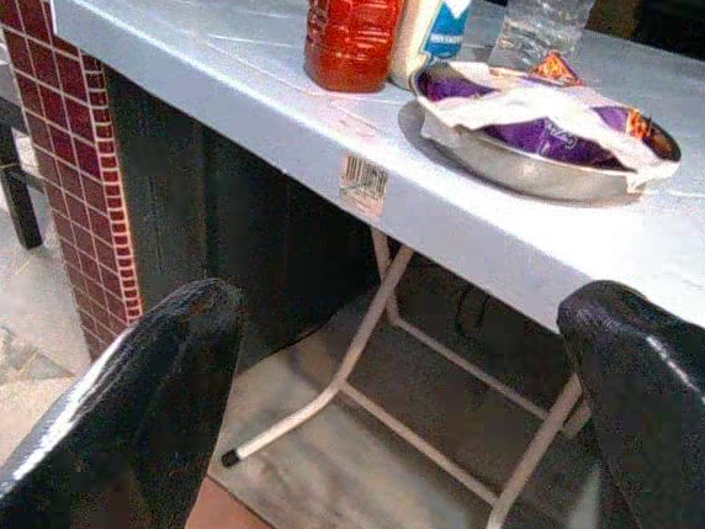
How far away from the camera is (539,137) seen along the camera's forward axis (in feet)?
0.91

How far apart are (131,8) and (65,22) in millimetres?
61

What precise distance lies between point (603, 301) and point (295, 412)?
0.95m

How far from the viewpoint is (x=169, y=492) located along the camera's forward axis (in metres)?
0.07

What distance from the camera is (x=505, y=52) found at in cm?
42.2

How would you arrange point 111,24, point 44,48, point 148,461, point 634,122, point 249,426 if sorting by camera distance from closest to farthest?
point 148,461, point 634,122, point 111,24, point 44,48, point 249,426

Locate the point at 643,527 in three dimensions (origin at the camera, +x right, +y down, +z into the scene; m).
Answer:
(0.043, 0.039, 0.072)

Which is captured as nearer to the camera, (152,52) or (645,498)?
(645,498)

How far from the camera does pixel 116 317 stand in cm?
76.8

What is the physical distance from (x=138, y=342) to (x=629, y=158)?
28.2 centimetres

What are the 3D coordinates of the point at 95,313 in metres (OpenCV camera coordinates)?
(-0.413, 0.079, 0.814)

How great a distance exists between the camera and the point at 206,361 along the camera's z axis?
0.258ft

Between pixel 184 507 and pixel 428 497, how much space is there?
35.30 inches

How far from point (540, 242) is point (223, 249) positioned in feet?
2.07

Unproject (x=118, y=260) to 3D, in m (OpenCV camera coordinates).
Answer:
(-0.313, -0.005, 0.679)

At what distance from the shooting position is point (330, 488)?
86.9 centimetres

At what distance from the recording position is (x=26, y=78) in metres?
0.59

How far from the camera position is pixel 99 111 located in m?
0.55

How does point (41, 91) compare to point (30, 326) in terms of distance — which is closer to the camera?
point (41, 91)

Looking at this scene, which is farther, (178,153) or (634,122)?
(178,153)

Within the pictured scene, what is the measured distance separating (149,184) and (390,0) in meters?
0.43

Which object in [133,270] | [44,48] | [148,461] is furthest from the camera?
[133,270]

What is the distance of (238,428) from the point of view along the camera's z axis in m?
0.94
